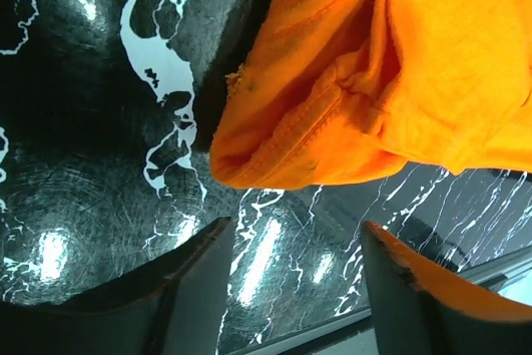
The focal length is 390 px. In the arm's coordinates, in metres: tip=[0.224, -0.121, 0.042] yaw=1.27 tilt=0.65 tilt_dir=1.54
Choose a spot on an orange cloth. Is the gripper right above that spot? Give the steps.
Orange cloth: at (459, 51)
Spot straight below the gripper: (251, 179)
Error right in the picture ≈ 0.094 m
Error up in the picture ≈ 0.044 m
Picture right, in the arm's axes = (cos(yaw), sin(yaw)) = (cos(1.27), sin(1.27)) = (0.296, 0.955)
Picture up, in the arm's axes = (-sin(yaw), cos(yaw)) = (-0.955, 0.296)
Move = error right · picture right + error up · picture up = 0.094 · (0.296, 0.955) + 0.044 · (-0.955, 0.296) = (-0.014, 0.103) m
Goal = tip + move = (0.224, -0.121) + (-0.014, 0.103) = (0.210, -0.018) m
Distance to move = √((-0.014)² + 0.103²) = 0.104 m
Lined up (within 0.02 m)? 0.104 ≥ 0.02, so no
